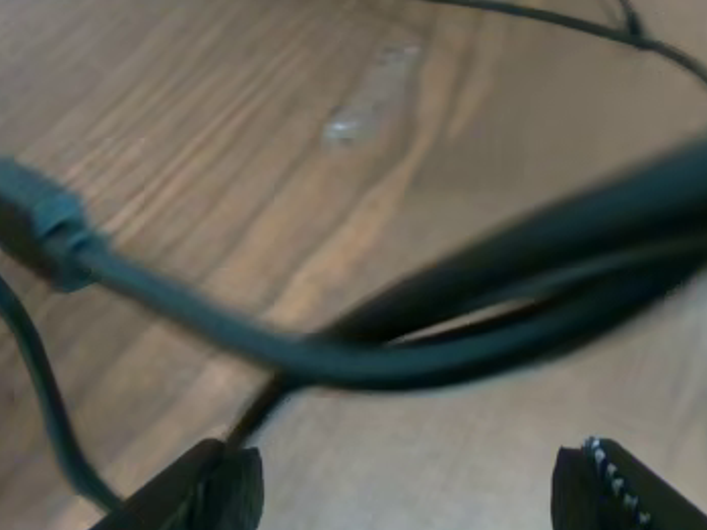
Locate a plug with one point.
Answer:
(23, 210)

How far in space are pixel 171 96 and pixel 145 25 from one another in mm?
38

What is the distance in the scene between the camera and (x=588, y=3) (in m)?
0.413

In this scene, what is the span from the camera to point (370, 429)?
25.7cm

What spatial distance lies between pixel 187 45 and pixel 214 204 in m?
0.080

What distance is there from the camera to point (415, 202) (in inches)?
12.03

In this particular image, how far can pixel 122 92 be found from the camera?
0.280 m

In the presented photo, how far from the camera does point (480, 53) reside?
36.0 centimetres

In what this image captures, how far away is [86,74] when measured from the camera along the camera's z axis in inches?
10.93

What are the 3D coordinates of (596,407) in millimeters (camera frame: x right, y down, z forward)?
(111, 65, 294)

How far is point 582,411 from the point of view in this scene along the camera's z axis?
0.291m

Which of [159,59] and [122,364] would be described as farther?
[159,59]

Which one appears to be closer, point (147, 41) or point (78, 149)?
point (78, 149)

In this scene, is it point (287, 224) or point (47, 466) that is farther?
point (287, 224)

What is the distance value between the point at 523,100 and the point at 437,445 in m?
0.197

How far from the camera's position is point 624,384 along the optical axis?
304 millimetres

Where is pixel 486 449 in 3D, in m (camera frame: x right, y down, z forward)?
(0.055, 0.075, 0.268)

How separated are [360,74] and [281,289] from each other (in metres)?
0.123
